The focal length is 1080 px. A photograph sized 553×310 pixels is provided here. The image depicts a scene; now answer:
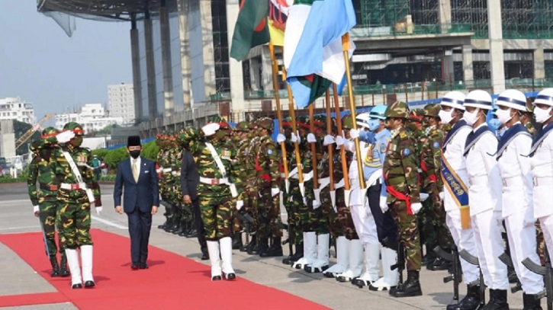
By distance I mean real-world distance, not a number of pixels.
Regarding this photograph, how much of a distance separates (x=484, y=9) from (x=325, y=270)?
65721 millimetres

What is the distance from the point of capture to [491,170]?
979cm

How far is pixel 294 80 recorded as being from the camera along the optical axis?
43.9ft

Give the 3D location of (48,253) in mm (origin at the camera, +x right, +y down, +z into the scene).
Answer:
(-3331, 1437, 15727)

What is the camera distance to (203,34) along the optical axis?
76.2m

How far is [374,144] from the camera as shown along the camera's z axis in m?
12.5

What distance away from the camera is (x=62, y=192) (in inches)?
553

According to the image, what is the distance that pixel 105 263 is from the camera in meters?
17.5

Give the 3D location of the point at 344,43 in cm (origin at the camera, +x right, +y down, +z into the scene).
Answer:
(85, -139, 1346)

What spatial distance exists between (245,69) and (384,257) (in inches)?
2572

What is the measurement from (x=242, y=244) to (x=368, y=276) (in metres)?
6.95

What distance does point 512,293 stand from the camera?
36.4 ft

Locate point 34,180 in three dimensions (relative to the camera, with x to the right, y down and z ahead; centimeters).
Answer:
(-338, 36, 1507)

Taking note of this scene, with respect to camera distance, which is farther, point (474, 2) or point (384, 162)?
point (474, 2)

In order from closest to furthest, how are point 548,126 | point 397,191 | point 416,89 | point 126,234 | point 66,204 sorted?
1. point 548,126
2. point 397,191
3. point 66,204
4. point 126,234
5. point 416,89

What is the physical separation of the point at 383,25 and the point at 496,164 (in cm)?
6527

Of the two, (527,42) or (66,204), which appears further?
(527,42)

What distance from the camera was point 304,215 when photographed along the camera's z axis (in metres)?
14.7

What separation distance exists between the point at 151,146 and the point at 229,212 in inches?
1534

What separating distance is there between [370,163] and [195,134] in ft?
9.85

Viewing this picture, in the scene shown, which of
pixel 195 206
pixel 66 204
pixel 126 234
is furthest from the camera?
pixel 126 234

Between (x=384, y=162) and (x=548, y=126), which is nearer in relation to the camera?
(x=548, y=126)

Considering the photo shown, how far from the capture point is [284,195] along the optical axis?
15.2m
